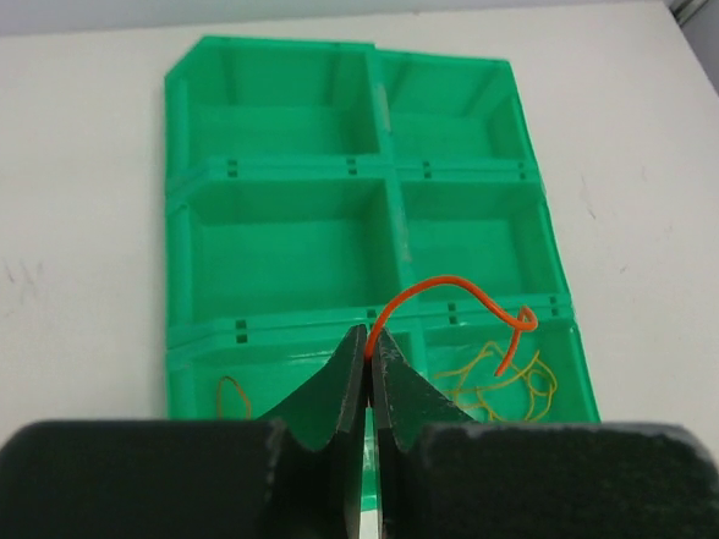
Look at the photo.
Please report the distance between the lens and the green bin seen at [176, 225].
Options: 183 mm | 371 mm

371 mm

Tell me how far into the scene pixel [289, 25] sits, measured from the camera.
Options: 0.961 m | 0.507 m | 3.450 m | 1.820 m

0.507 m

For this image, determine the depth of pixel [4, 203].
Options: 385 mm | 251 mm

385 mm

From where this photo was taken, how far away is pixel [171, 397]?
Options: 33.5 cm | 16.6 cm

33.5 cm

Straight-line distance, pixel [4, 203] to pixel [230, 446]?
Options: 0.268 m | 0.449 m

0.449 m

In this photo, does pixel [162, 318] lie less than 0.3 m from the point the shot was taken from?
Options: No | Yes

No

